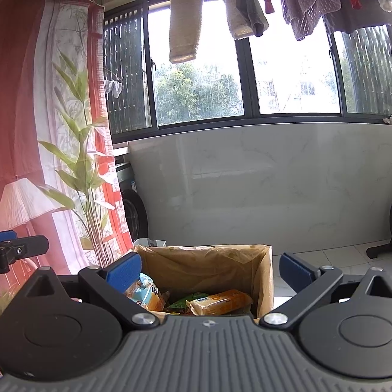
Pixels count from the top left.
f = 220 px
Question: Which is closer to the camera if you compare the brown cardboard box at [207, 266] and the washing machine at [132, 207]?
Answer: the brown cardboard box

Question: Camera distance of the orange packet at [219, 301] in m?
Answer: 0.38 m

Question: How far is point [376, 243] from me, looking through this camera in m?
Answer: 1.41 m

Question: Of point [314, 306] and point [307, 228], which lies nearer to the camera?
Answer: point [314, 306]

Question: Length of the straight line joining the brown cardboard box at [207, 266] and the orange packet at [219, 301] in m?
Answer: 0.09 m

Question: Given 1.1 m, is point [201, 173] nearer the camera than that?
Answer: no

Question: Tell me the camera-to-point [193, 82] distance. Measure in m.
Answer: 1.54 m

